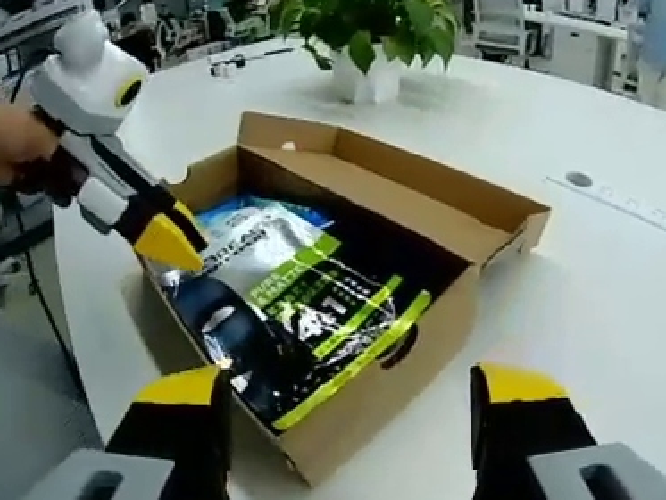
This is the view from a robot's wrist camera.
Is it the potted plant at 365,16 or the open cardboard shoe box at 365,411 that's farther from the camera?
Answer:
That's the potted plant.
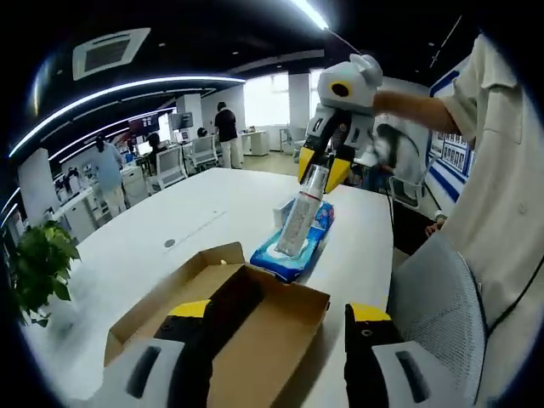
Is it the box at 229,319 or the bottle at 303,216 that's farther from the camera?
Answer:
That's the box.
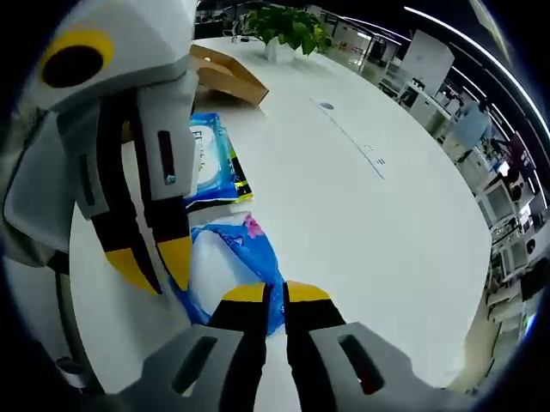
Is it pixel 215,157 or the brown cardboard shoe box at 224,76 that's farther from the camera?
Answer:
That's the brown cardboard shoe box at 224,76.
